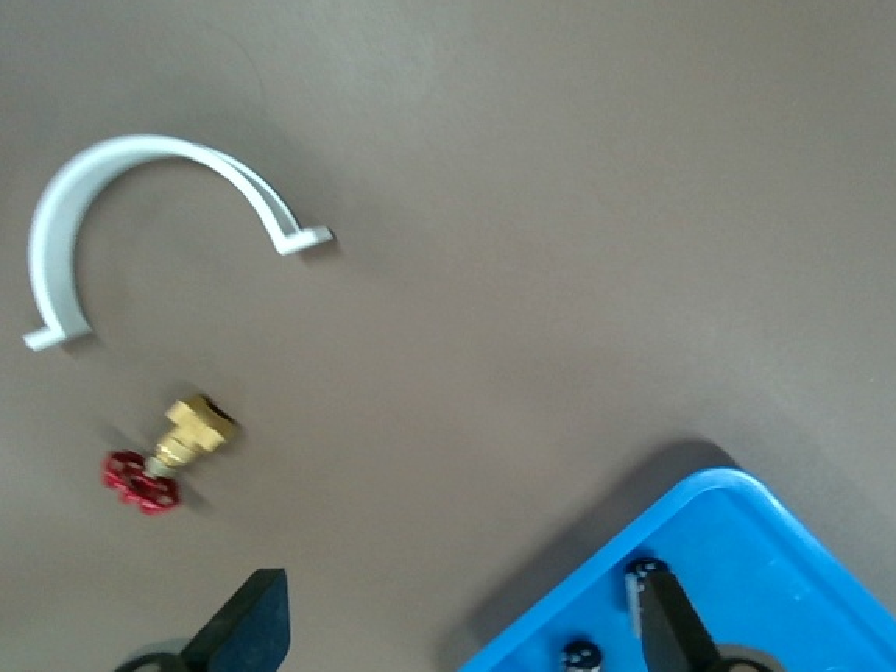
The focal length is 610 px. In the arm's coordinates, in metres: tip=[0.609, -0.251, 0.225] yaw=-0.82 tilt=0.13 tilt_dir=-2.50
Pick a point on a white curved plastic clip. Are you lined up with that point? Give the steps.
White curved plastic clip: pixel (88, 173)
Going straight down, the gripper lands at: (492, 395)
Error right in the picture ≈ -0.233 m
Error up in the picture ≈ 0.142 m
Picture right, in the arm's axes = (cos(yaw), sin(yaw)) = (cos(-0.82), sin(-0.82)) = (0.682, -0.731)
Picture up, in the arm's axes = (-sin(yaw), cos(yaw)) = (0.731, 0.682)
Move = error right × picture right + error up × picture up = -0.233 × (0.682, -0.731) + 0.142 × (0.731, 0.682) = (-0.055, 0.267) m
New position = tip + move = (0.609, -0.251) + (-0.055, 0.267) = (0.554, 0.016) m
Length of the move = √((-0.055)² + 0.267²) = 0.273 m
Lined up (within 0.02 m)? 0.273 ≥ 0.02, so no
